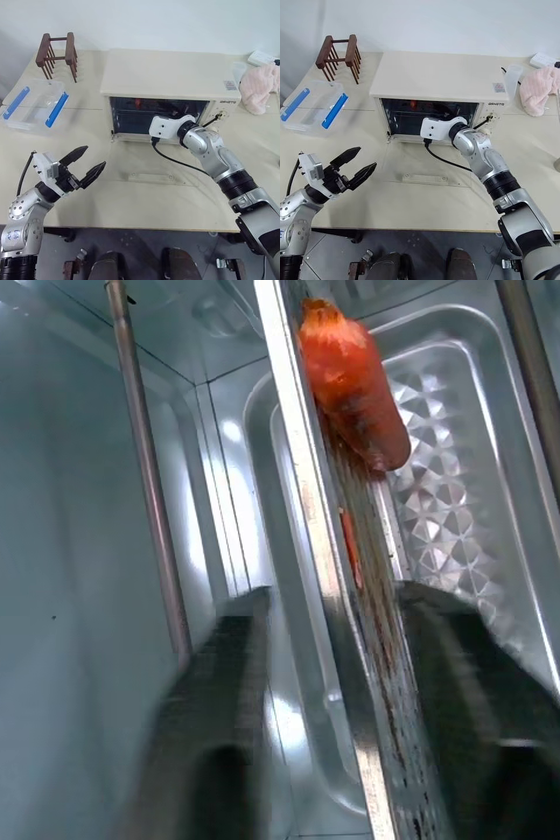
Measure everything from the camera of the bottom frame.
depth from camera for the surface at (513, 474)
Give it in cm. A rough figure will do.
22 centimetres or so.

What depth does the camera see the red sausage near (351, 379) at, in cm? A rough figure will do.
Roughly 11 centimetres from the viewpoint.

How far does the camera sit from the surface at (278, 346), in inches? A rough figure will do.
Its depth is about 3 inches.

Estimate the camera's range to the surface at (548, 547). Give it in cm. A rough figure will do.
About 21 centimetres from the camera.

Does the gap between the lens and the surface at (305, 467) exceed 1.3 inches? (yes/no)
Yes.

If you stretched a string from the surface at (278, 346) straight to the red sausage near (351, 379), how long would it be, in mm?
Approximately 33 millimetres.

